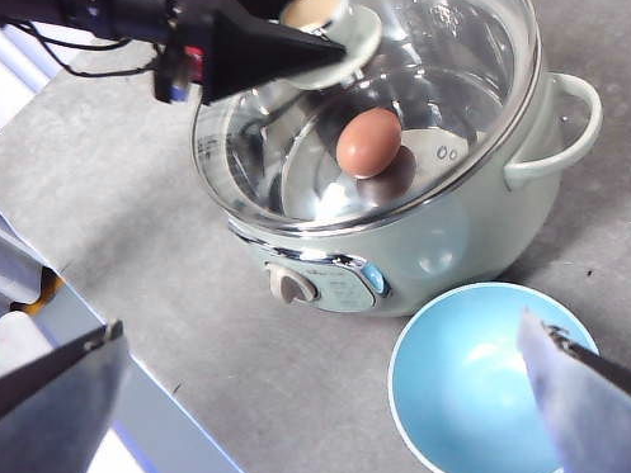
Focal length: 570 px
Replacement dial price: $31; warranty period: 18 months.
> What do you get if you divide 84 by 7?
The result is 12.
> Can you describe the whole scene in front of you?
A pale electric cooking pot with a dial on its front sits on a grey surface, with a brown egg visible inside it. A light blue bowl stands beside the pot. A black gripper reaches in from the top, and two blurry jaws show at the lower edges.
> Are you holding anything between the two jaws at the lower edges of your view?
No, my jaws are open and don't appear to be holding anything.
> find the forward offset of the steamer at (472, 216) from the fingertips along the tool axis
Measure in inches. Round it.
approx. 8 inches
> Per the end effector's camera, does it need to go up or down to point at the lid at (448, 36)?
up
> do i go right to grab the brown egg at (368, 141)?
yes
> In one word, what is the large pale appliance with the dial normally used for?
Cooking
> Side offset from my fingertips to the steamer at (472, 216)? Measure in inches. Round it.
3 inches right
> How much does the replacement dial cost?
The replacement dial costs $31.
